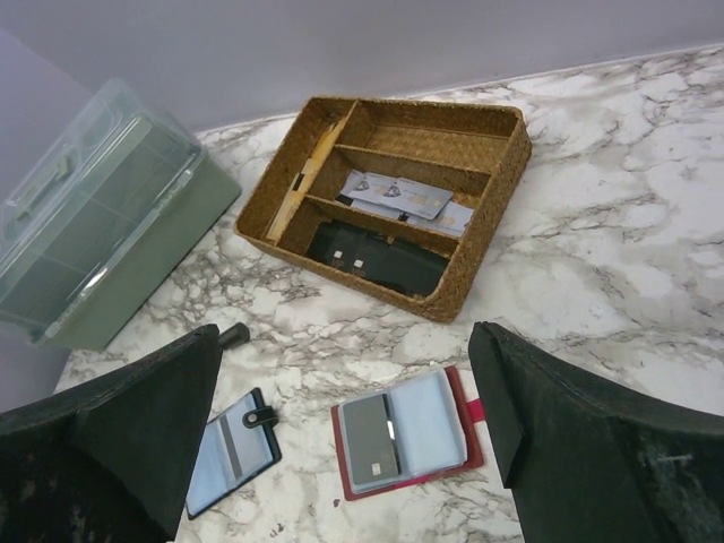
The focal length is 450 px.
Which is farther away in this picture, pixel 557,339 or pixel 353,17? pixel 353,17
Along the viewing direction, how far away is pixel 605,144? 0.501 m
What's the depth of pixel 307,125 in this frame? 0.700 m
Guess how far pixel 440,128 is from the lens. 0.612 m
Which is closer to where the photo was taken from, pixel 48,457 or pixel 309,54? pixel 48,457
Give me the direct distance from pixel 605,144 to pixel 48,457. 0.568 m
